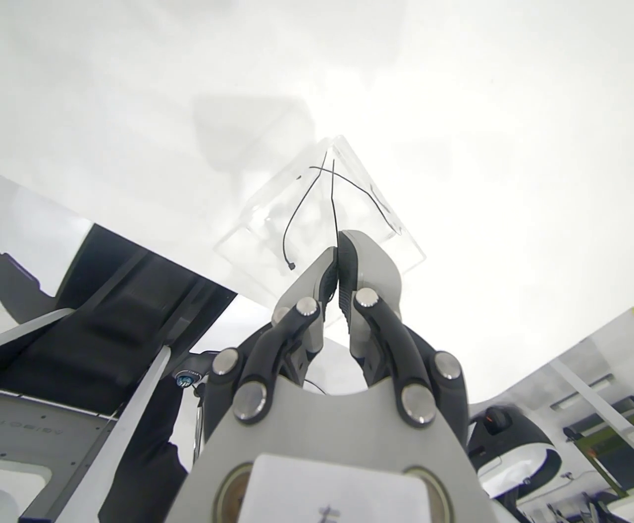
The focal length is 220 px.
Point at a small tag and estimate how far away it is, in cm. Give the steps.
Position in the image: (287, 489)
Opposite edges: (247, 488), (426, 488)
Apparent span = 426 - 247 = 179 px
Physical span ≈ 3.8 cm
Distance = focal length × physical span / apparent span = 220 × 3.8 / 179 = 4.7 cm
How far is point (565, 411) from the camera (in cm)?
168.2
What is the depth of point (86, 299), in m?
0.499
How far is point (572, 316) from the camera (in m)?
0.250
